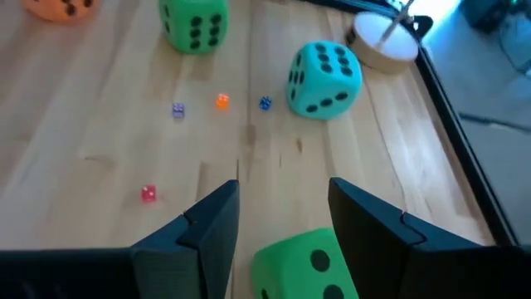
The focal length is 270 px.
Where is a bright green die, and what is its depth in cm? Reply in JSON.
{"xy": [194, 19], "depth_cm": 35.7}
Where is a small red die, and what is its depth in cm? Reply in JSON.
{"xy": [148, 189], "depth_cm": 27.5}
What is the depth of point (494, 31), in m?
3.01
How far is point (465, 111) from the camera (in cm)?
210.7
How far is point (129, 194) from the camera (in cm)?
28.0
